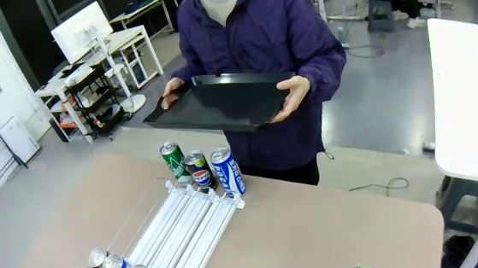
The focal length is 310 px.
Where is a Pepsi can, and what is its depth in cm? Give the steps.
Pixel: (197, 164)
Endpoints: (190, 152), (207, 188)
Apparent size = √((207 - 190)² + (188 - 152)²) = 40 px
True size ≈ 10.3 cm
Distance from the camera = focal length · true size / apparent size = 310 · 10.3 / 40 = 79.8 cm
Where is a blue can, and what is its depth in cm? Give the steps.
Pixel: (225, 166)
Endpoints: (218, 177), (238, 167)
Apparent size = √((238 - 218)² + (177 - 167)²) = 22 px
True size ≈ 5.3 cm
Distance from the camera = focal length · true size / apparent size = 310 · 5.3 / 22 = 74.7 cm
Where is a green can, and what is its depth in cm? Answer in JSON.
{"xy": [169, 149], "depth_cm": 76.6}
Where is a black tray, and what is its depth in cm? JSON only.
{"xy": [227, 101], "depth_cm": 72.4}
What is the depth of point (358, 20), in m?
3.713
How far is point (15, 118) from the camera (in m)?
2.782
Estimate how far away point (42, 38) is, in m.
3.047
